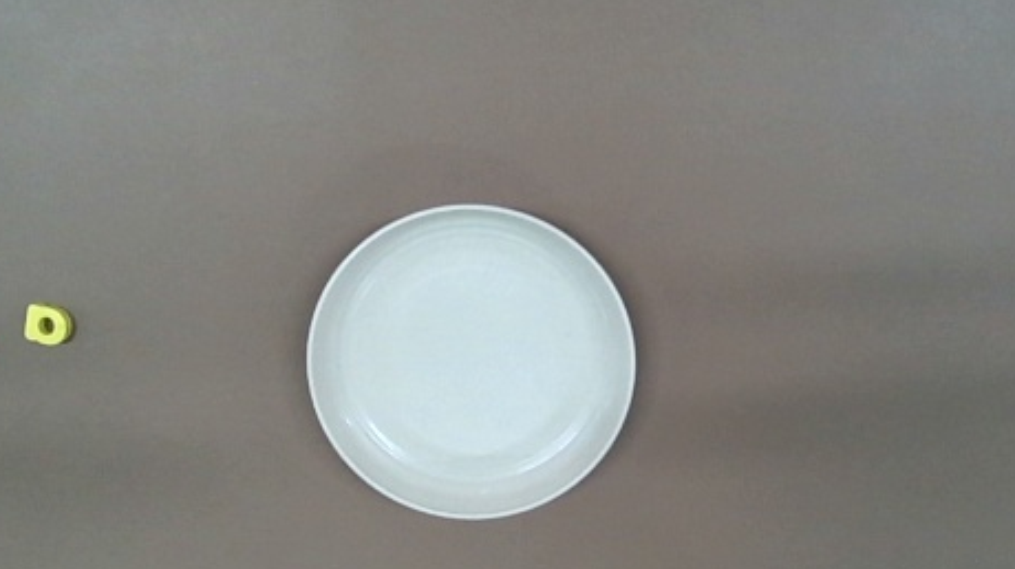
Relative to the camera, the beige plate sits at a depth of 53.6cm.
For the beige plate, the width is 20.1cm.
